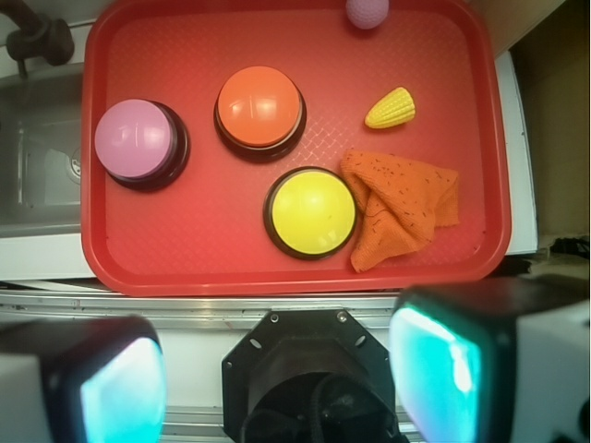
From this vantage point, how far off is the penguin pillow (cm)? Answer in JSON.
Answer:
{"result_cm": null}
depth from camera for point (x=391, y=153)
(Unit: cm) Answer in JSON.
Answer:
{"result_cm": 29.7}
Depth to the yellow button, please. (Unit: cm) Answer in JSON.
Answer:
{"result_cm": 25.9}
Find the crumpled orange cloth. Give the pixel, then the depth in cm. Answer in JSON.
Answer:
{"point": [402, 206], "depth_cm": 25.4}
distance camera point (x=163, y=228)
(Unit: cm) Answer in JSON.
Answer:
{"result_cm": 28.9}
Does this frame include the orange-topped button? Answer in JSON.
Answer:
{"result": true}
